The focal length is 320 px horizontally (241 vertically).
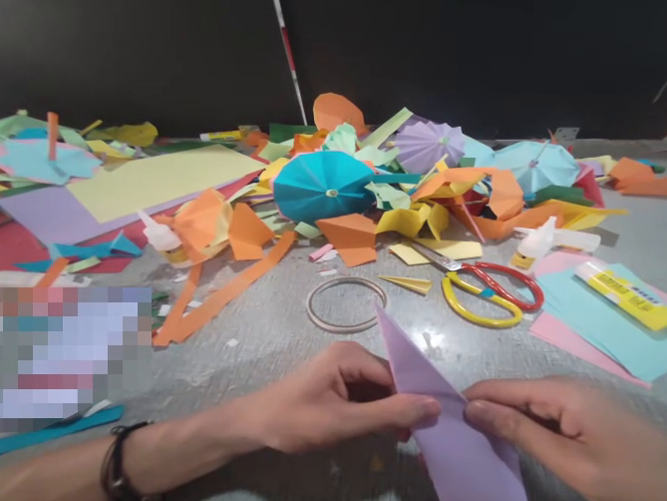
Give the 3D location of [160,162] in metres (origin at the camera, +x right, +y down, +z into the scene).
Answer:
(-0.328, -0.225, 0.683)

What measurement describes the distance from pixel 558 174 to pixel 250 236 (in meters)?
0.46

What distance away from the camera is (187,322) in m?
0.36

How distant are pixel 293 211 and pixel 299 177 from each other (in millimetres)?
57

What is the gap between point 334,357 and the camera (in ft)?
0.67

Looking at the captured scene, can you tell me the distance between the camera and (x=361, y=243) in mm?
417

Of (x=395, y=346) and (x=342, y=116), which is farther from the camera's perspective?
(x=342, y=116)

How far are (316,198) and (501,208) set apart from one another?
9.27 inches

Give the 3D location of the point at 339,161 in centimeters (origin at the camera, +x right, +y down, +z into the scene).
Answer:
(1.0, -15.1, 41.9)

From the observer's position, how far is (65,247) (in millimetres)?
463

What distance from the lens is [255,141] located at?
0.72m

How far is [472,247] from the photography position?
39.6 cm

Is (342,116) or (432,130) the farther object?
(342,116)

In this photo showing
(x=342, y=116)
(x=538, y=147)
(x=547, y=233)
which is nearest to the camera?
(x=547, y=233)

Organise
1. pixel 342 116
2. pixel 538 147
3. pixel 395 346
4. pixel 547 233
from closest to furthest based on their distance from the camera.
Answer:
pixel 395 346 < pixel 547 233 < pixel 538 147 < pixel 342 116

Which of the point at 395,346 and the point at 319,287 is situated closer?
the point at 395,346

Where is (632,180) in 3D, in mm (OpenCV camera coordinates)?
(486, -153, 467)

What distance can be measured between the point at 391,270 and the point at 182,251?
0.25m

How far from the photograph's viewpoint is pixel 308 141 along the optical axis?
1.800 ft

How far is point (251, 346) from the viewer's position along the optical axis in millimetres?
322

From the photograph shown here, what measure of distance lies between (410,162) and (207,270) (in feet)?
1.18

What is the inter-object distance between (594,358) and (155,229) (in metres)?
0.48

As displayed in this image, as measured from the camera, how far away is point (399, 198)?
1.407 ft
